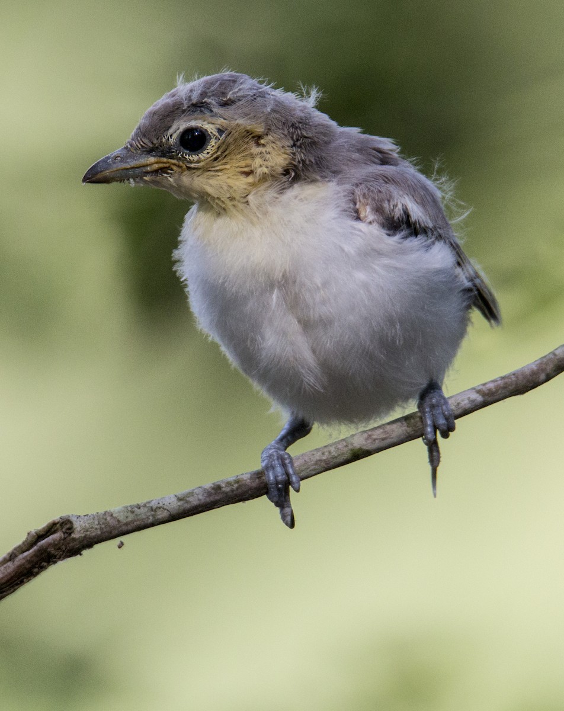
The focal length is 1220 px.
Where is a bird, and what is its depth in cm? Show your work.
Pixel: (310, 256)
Edges: (178, 82), (435, 491)
Span in the image = sqrt((435 - 178)^2 + (491 - 82)^2) = 483 px
True span: about 7.6 cm
Distance = focal length * true span / span in the image = 1220 * 7.6 / 483 = 19.2 cm
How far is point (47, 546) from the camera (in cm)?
16.3
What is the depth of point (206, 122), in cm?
18.9
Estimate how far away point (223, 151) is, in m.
0.189
